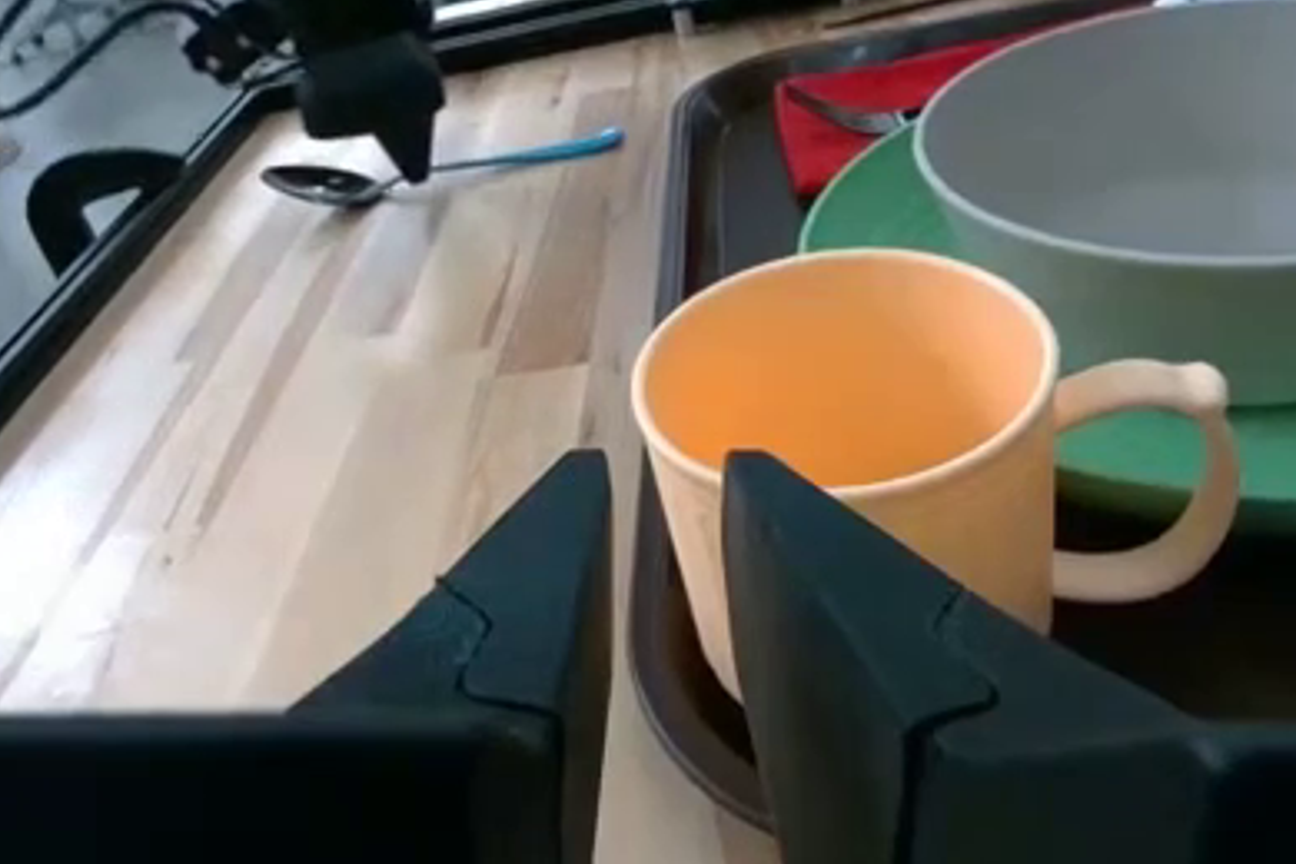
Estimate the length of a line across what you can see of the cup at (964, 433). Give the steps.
Physical size ≈ 11.1 cm
Opposite edges: (662, 496), (1222, 381)
Size in the image = √((1222 - 662)² + (496 - 381)²) = 572 px
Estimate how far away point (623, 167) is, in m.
0.549
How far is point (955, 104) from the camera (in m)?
0.356
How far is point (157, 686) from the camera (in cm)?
31.8
